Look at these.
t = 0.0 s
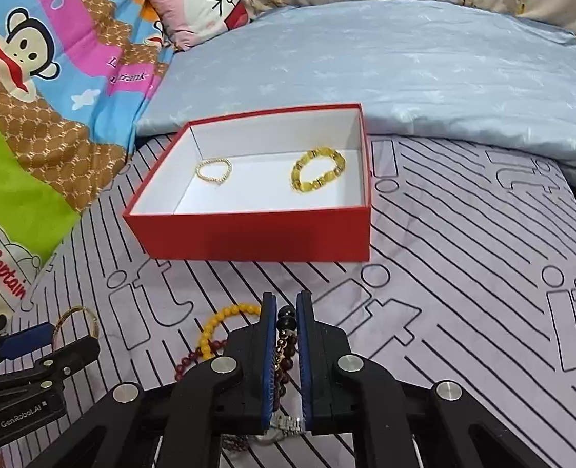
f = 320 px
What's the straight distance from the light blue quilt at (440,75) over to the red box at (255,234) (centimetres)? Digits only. 42.9
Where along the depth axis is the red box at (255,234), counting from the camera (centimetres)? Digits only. 26.2
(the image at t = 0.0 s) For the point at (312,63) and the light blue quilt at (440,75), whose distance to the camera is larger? point at (312,63)
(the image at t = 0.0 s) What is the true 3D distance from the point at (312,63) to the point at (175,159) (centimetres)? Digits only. 34.1
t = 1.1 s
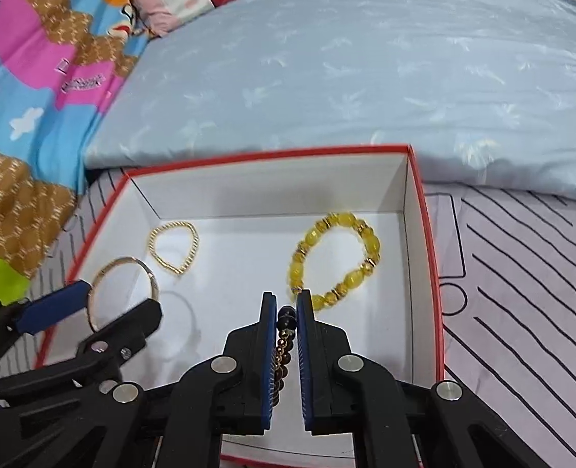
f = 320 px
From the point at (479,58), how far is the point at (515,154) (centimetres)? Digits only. 19.4
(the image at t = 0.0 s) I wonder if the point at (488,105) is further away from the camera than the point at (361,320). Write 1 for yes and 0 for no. 1
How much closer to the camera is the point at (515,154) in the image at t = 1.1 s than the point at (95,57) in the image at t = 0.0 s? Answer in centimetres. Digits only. 34.0
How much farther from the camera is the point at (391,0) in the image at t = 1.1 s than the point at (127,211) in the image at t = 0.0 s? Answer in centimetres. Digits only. 20.7
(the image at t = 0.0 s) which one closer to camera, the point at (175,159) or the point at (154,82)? point at (175,159)
